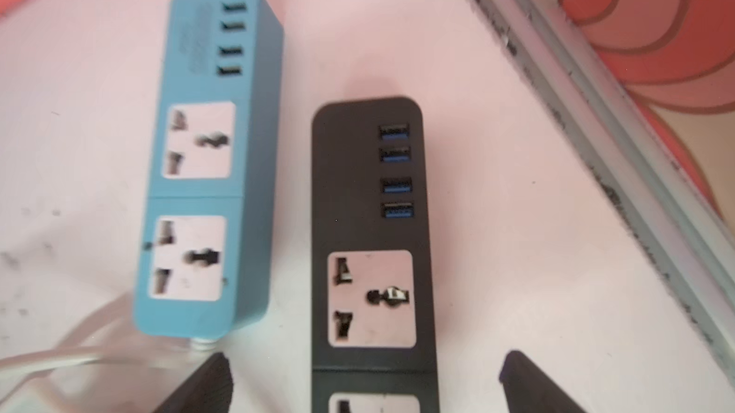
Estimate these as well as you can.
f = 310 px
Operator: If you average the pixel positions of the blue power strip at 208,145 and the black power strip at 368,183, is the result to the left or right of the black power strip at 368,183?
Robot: Left.
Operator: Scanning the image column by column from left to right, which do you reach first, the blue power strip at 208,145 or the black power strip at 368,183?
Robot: The blue power strip.
